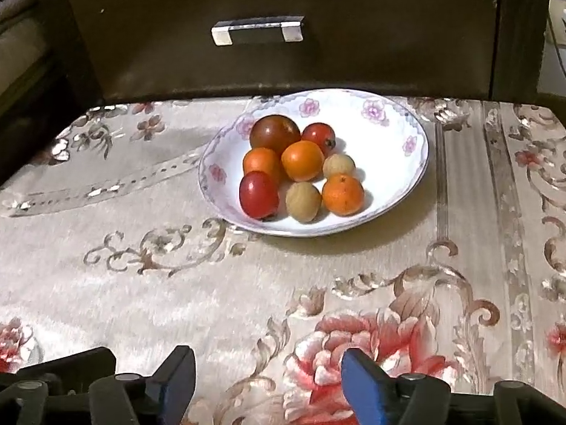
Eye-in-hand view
Compute the depth of the floral cloth-covered stool at (389,299) in camera coordinates. -> 10.9 inches
The dark red tomato at (274,131) — how wide is it in reality? -> 1.6 inches
I'd like to know the distance between the floral cloth-covered stool at (389,299) and the dark red tomato at (274,131). -> 6.4 inches
How far is the dark wooden nightstand at (286,2) away from the white flowered plate at (396,127)? -> 6.2 inches
